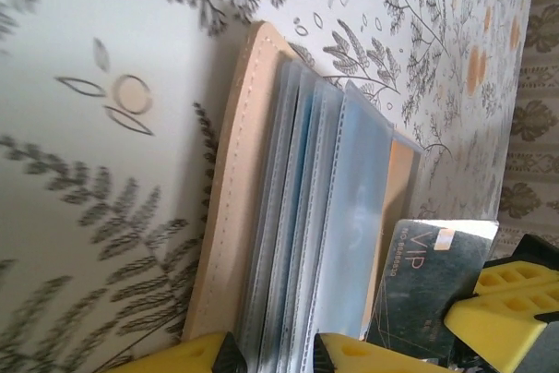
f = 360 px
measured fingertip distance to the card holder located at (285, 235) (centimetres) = 3.0
